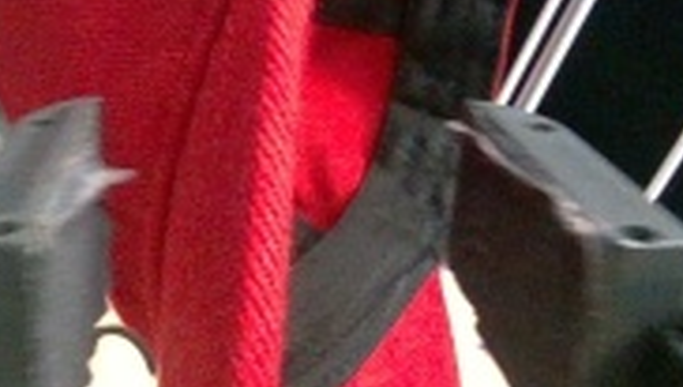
### Compare point <28, 261> with point <669, 80>: which one is closer to the camera?
Point <28, 261>

### Give me the depth of point <624, 9>. (Unit: feet)
4.2 feet

### What distance separates point <617, 148> from the camera (feet)?
4.3 feet

### What's the 3D distance point <669, 80> to point <617, 148> (feet)?
0.4 feet

### What distance is point <606, 50> from the camera at (feet)?
4.3 feet

### Estimate how far point <606, 50> lies from point <28, 261> in the physical scene. (Unit: feet)
4.4 feet

